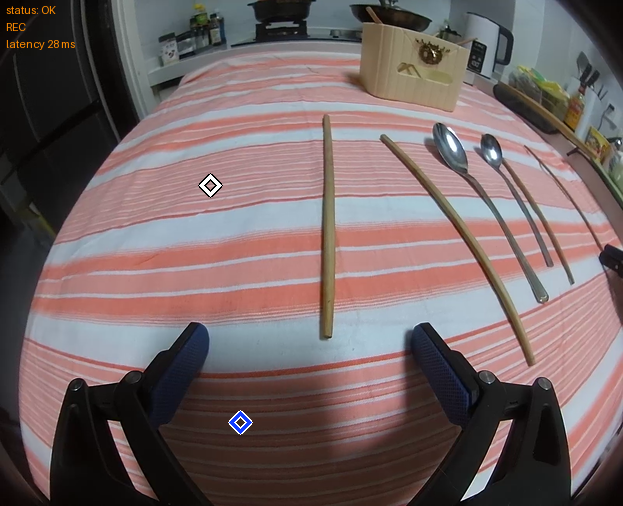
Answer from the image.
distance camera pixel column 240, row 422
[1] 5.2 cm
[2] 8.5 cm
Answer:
[2]
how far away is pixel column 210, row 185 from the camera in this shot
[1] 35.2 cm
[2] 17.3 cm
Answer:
[2]
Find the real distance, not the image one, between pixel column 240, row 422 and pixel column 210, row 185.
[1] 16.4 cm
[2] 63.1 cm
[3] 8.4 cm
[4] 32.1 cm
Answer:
[1]
